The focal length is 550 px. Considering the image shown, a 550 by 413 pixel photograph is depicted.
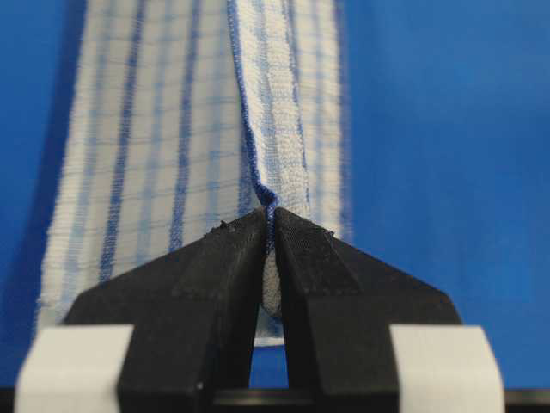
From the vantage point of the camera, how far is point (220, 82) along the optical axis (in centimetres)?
26.1

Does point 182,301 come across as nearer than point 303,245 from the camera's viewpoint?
Yes

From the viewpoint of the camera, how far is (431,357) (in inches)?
2.83

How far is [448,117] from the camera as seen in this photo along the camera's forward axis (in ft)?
0.967

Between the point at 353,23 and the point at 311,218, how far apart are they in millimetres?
119

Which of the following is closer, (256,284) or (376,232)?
(256,284)

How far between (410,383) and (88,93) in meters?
0.216

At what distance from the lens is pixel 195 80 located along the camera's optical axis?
26.0 centimetres

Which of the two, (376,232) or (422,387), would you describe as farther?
(376,232)

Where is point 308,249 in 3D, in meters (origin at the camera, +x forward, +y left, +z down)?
(0.117, -0.009, 0.010)

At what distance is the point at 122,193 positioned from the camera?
23.5 centimetres

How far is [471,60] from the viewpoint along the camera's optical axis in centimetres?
31.2

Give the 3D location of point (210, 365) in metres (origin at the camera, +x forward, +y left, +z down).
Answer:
(0.080, 0.008, 0.024)

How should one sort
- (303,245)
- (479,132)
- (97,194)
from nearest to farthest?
(303,245), (97,194), (479,132)

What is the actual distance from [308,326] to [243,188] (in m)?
0.163

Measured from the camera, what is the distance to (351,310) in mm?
85

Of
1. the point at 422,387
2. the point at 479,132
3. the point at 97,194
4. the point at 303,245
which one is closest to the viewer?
the point at 422,387

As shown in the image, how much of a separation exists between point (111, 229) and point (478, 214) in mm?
180

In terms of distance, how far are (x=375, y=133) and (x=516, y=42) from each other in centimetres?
12.2

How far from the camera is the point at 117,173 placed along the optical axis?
0.238 m

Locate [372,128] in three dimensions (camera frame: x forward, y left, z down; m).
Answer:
(0.280, -0.055, -0.038)

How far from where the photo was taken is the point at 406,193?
0.272 meters

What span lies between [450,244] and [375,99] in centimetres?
8.4
